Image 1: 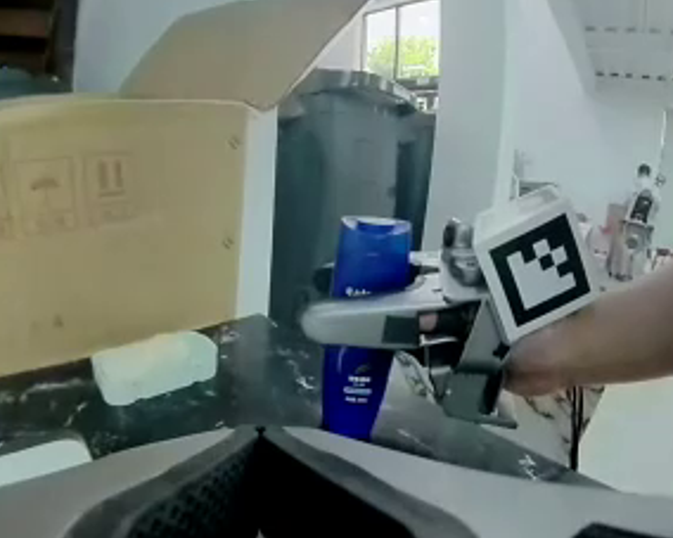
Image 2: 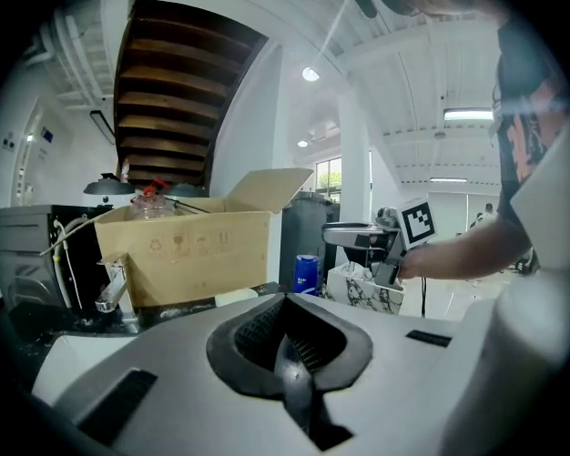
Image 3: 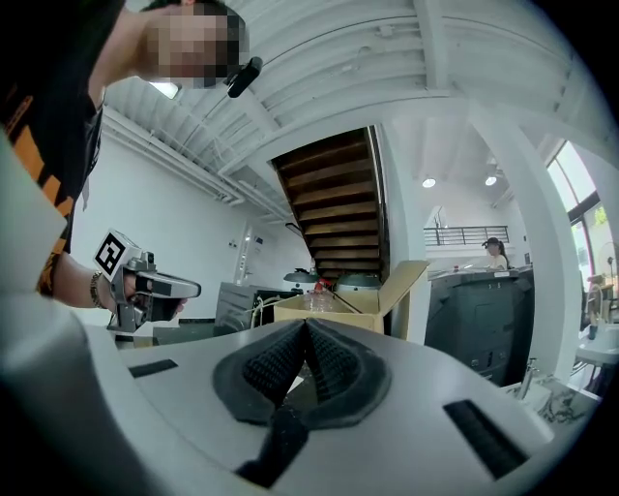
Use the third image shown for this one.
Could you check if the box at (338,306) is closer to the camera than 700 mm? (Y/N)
N
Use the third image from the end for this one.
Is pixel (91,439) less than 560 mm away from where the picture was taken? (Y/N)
Y
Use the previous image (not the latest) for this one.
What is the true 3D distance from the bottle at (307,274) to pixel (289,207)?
Around 749 mm.
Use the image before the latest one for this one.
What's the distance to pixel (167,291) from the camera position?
Pixel (167,291) sits about 308 mm away.
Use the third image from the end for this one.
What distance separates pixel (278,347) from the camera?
About 434 mm from the camera.
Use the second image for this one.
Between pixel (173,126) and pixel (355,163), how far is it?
I'd say 2088 mm.
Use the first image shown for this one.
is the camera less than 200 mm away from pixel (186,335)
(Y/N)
N
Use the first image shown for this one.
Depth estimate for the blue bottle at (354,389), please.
It's about 286 mm away.
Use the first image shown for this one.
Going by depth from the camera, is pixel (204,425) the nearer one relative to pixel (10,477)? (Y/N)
N
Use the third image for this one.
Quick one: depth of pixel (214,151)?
Approximately 1790 mm.
